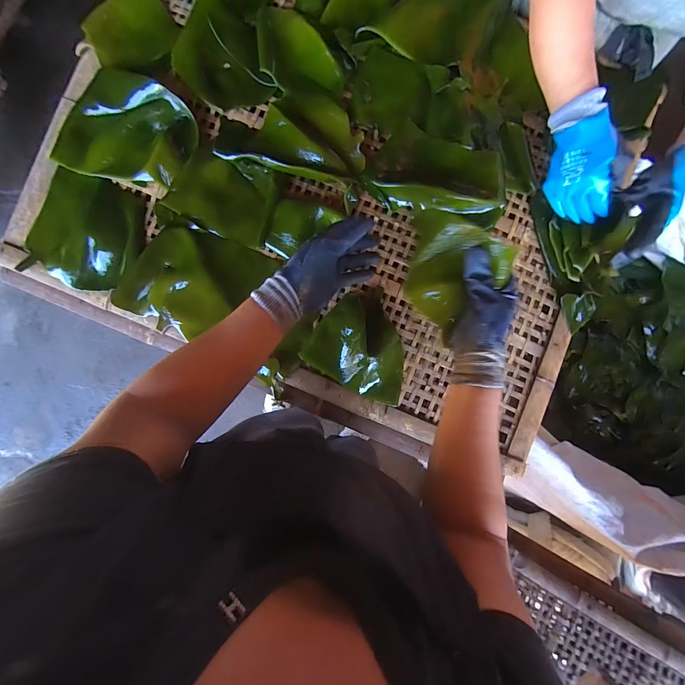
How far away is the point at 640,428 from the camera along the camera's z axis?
4.034ft

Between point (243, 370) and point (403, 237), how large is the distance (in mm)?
376

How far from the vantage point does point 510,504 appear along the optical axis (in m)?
1.15

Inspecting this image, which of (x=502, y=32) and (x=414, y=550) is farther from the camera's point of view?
(x=502, y=32)

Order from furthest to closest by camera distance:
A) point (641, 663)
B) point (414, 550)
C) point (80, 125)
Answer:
point (641, 663), point (80, 125), point (414, 550)

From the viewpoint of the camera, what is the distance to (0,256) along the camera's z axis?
0.60 metres

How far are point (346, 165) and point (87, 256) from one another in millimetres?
475

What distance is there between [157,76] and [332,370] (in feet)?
2.04

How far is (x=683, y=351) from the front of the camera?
125.5cm

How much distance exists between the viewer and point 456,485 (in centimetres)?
40.4

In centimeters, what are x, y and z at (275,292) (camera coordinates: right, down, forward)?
(-8.3, -6.1, 41.7)

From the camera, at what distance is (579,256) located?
1.930ft

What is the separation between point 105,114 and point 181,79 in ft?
0.47

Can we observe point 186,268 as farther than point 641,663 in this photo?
No

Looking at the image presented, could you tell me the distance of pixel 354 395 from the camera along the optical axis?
0.60 meters

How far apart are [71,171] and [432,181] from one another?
642mm

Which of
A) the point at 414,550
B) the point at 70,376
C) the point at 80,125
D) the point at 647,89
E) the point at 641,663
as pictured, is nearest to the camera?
the point at 414,550

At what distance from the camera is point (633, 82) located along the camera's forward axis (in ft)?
2.10

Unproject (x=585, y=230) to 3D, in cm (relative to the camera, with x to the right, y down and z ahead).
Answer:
(41.2, -19.0, 57.2)

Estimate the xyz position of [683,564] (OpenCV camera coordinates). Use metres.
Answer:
(0.978, 0.637, 0.967)

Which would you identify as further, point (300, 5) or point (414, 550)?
point (300, 5)

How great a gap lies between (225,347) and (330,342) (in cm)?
22.7

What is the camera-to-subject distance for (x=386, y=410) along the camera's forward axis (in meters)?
0.60
